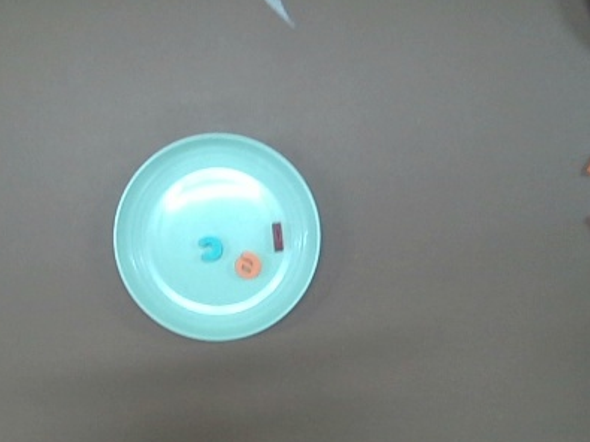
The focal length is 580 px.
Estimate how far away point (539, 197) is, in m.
0.57
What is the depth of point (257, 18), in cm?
56.8
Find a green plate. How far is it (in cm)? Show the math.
Location: (215, 221)
Endpoints: (114, 236), (320, 236)
Size in pixels = 320 − 114 = 206 px
Real size ≈ 19.7 cm
Distance from the camera = focal length × real size / size in pixels = 580 × 19.7 / 206 = 55.5 cm
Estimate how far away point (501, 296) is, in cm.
57.8
